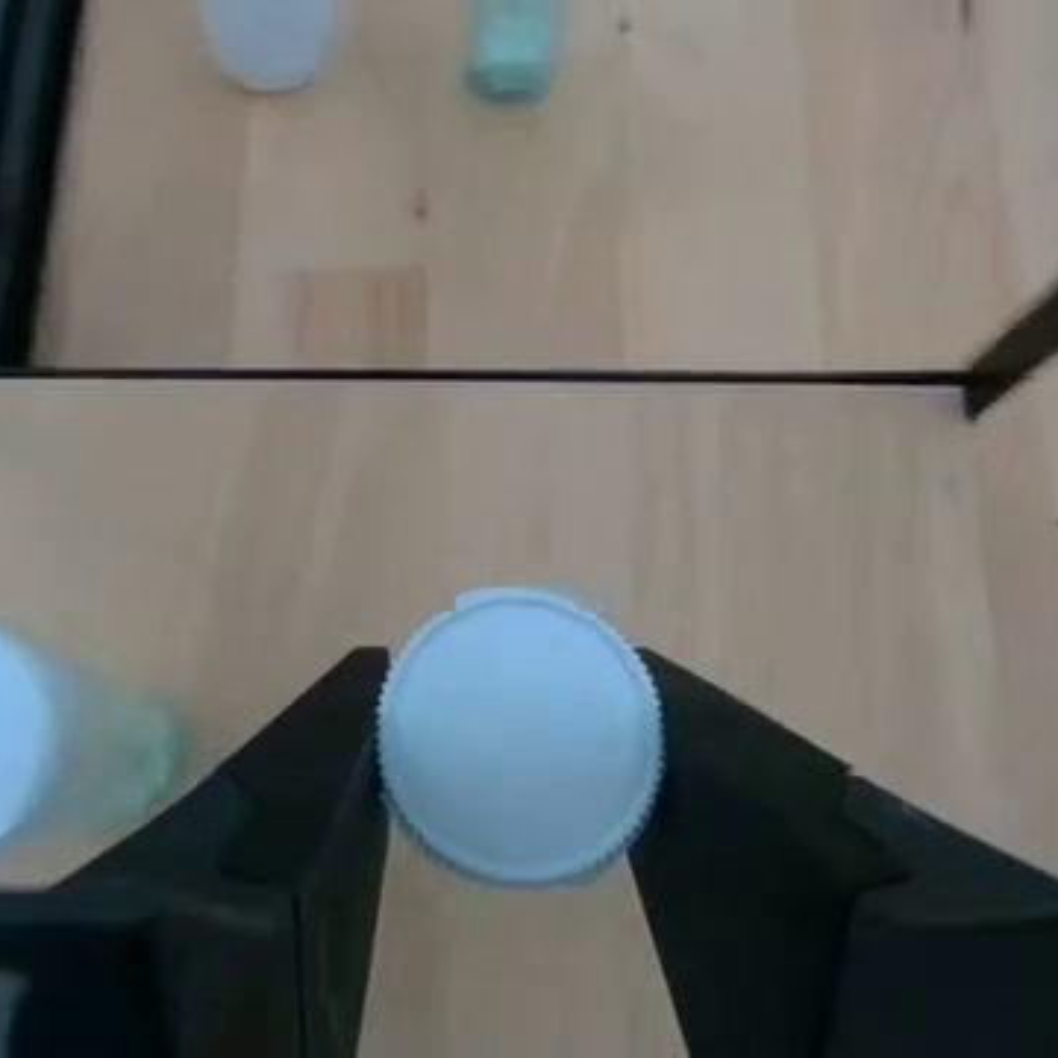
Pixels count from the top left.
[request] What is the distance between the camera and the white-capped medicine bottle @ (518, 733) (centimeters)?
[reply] Around 8.8 cm.
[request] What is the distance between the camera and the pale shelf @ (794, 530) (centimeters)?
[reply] Around 16.8 cm.
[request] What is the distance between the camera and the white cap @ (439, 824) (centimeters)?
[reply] Around 8.5 cm.
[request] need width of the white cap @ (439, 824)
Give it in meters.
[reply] Around 0.026 m.
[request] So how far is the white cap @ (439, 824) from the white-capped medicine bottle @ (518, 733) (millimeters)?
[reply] Around 11 mm.
